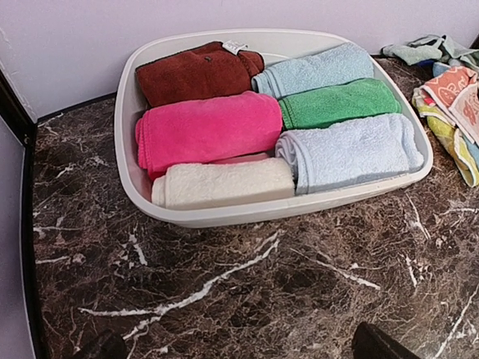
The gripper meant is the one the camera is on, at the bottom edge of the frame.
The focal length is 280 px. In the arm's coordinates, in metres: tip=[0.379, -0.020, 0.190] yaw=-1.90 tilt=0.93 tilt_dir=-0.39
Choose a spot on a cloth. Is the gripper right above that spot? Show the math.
Cloth: at (206, 71)
Where the gripper would land: (225, 344)
Error right in the picture ≈ -0.027 m
Error up in the picture ≈ 0.296 m
Picture right, in the arm's axes = (cos(yaw), sin(yaw)) = (cos(-1.90), sin(-1.90)) = (-0.323, -0.946)
Picture up, in the arm's axes = (-sin(yaw), cos(yaw)) = (0.946, -0.323)
Move = error right · picture right + error up · picture up = -0.027 · (-0.323, -0.946) + 0.296 · (0.946, -0.323) = (0.289, -0.070) m
Target = tip + move = (0.379, -0.020) + (0.289, -0.070) = (0.668, -0.090) m
Length of the move = √(0.289² + (-0.070)²) = 0.297 m
Lined up (within 0.02 m)? 0.297 ≥ 0.02, so no
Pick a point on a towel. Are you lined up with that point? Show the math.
Towel: at (345, 63)
Where the gripper would land: (225, 344)
Error right in the picture ≈ 0.159 m
Error up in the picture ≈ 0.326 m
Picture right, in the arm's axes = (cos(yaw), sin(yaw)) = (cos(-1.90), sin(-1.90)) = (-0.323, -0.946)
Picture up, in the arm's axes = (-sin(yaw), cos(yaw)) = (0.946, -0.323)
Move = error right · picture right + error up · picture up = 0.159 · (-0.323, -0.946) + 0.326 · (0.946, -0.323) = (0.257, -0.256) m
Target = tip + move = (0.379, -0.020) + (0.257, -0.256) = (0.636, -0.276) m
Length of the move = √(0.257² + (-0.256)²) = 0.363 m
Lined up (within 0.02 m)? 0.363 ≥ 0.02, so no
